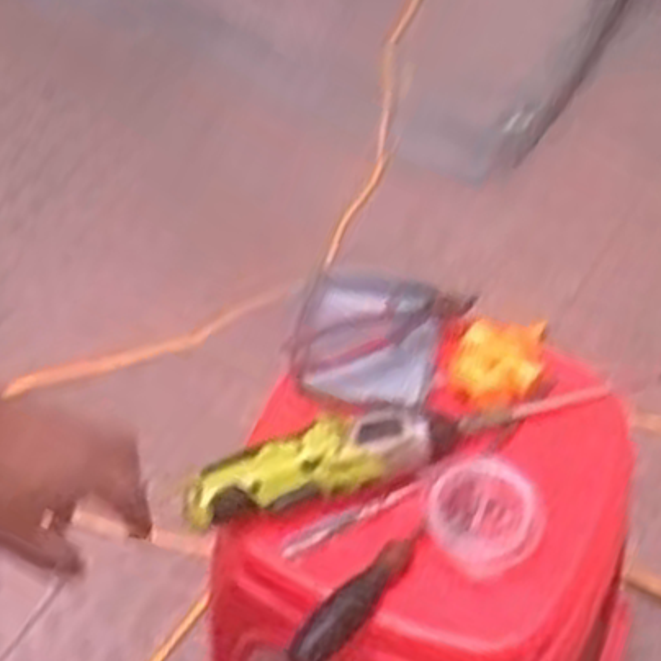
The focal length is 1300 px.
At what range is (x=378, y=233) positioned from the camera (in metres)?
1.888

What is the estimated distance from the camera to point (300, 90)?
199.2cm

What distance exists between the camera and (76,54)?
83.76 inches

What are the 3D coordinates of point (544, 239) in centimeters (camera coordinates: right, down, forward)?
(29.6, -12.6, 180.1)

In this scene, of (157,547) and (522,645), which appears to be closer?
(522,645)

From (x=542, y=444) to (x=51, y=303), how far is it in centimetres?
103.6

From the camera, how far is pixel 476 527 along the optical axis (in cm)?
94.3

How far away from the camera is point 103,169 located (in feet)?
6.656

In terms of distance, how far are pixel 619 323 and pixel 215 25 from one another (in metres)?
0.816

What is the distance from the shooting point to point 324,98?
1.972 m

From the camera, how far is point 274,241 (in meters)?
1.931

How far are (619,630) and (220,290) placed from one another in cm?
85.2

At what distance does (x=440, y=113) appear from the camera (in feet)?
6.363

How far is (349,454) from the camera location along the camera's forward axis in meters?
0.969

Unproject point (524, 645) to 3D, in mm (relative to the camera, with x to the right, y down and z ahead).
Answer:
(139, 226, 947)

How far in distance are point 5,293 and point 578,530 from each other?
3.771 feet

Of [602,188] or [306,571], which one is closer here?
[306,571]

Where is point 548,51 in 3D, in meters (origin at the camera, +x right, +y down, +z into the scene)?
(0.322, -0.411, 1.900)

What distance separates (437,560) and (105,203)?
3.929 ft

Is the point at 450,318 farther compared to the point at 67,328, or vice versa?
the point at 67,328

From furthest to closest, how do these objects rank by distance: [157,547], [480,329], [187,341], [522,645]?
[187,341] → [157,547] → [480,329] → [522,645]

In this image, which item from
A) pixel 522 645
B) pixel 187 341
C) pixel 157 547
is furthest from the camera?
pixel 187 341

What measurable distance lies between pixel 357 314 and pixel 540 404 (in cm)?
16.6
